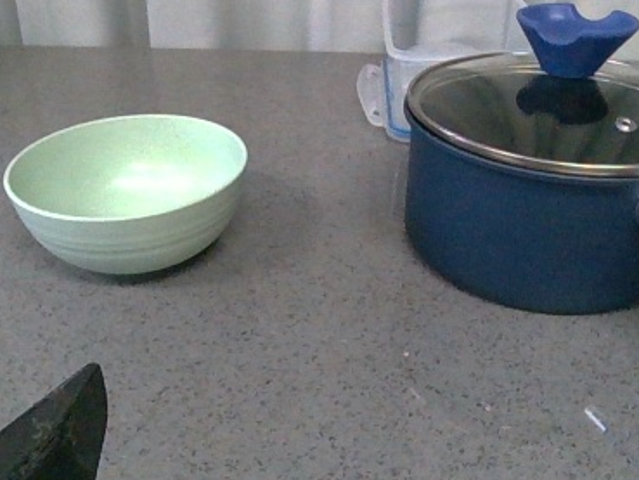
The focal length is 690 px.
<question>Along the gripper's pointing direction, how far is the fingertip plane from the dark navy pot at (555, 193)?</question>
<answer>About 0.209 m.</answer>
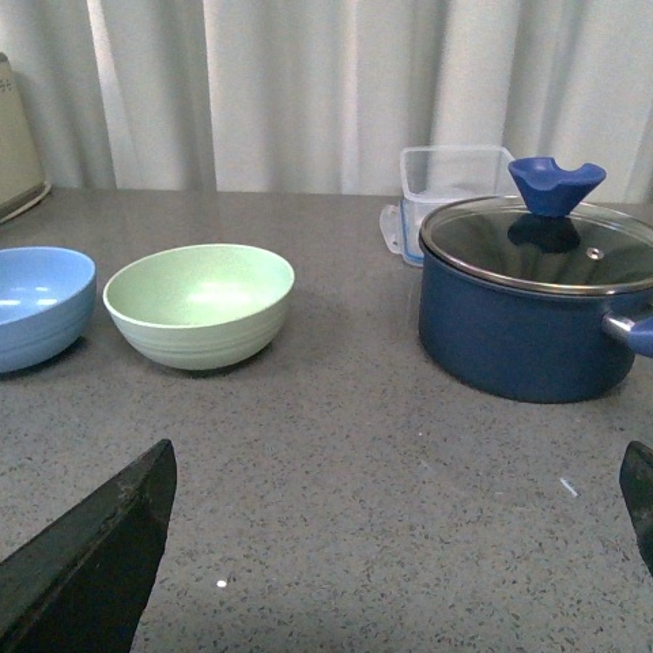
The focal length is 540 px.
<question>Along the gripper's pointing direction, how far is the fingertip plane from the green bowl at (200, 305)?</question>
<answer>About 0.324 m.</answer>
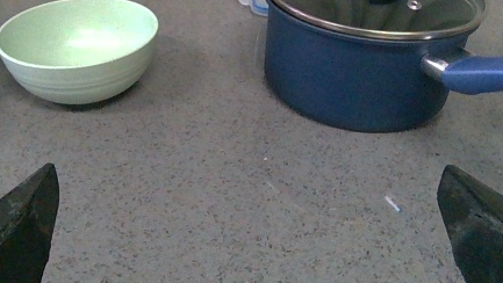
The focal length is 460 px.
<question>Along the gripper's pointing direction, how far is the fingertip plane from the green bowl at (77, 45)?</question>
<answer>About 0.326 m.</answer>
